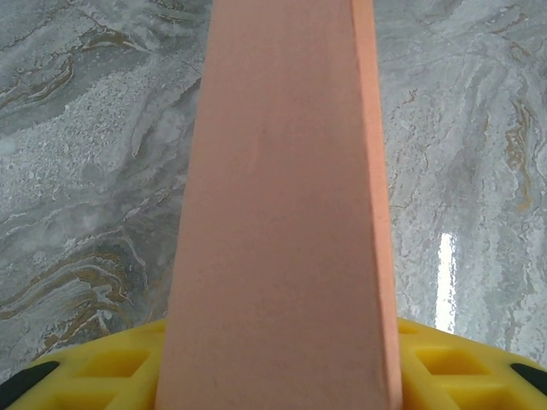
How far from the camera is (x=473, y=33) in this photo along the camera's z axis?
0.23 meters

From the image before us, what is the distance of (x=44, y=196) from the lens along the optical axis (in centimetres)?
17.7

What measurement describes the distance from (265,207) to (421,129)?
167 mm

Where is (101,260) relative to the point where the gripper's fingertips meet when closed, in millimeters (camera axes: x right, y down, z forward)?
(-89, -8, 72)

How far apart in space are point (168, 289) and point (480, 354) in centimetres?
13.3

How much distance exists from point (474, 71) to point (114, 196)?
236mm

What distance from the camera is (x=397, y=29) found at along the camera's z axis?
0.23 metres

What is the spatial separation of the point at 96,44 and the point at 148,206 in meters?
0.13

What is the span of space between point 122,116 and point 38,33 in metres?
0.10

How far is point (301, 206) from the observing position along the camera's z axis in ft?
0.21

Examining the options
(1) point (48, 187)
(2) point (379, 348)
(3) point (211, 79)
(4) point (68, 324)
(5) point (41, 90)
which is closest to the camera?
(2) point (379, 348)

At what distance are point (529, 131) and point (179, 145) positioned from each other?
21.0cm

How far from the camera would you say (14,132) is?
0.19 metres

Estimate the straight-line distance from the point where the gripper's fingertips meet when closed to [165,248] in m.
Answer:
0.10

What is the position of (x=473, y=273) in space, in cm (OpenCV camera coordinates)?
(9.8, 3.4, 16.7)

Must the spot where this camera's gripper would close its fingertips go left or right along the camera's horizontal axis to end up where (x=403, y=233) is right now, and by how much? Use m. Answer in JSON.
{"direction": "right", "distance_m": 0.064}

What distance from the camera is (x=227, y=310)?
0.06 meters

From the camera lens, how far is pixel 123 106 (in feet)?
0.66

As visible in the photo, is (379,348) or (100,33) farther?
(100,33)

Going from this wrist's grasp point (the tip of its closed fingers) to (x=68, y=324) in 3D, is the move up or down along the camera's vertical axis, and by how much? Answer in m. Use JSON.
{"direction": "down", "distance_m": 0.020}

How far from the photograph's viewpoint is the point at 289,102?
0.07 metres

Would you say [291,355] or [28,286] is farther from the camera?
[28,286]

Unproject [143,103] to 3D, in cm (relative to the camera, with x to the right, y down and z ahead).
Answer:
(-8.2, -6.2, 20.2)

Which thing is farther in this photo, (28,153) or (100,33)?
(100,33)

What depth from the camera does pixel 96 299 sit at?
158 millimetres

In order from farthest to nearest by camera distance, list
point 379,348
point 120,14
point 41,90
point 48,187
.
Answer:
point 120,14 → point 41,90 → point 48,187 → point 379,348

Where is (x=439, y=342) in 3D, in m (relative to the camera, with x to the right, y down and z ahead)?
(0.034, 0.029, 0.070)
